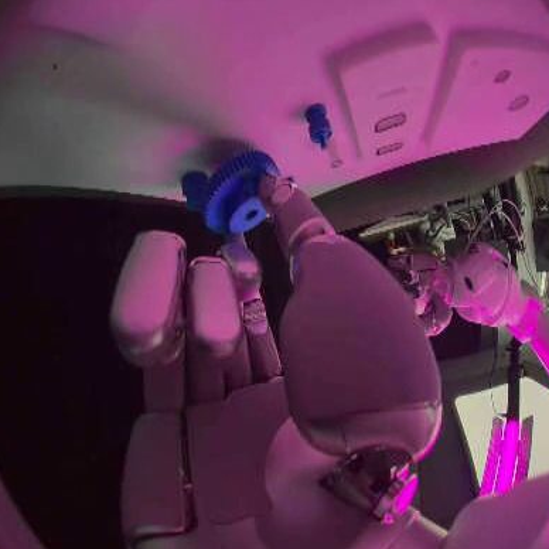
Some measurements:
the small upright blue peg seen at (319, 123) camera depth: 9.7cm.
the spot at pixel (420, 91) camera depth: 7.2cm.
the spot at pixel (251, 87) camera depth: 7.6cm.
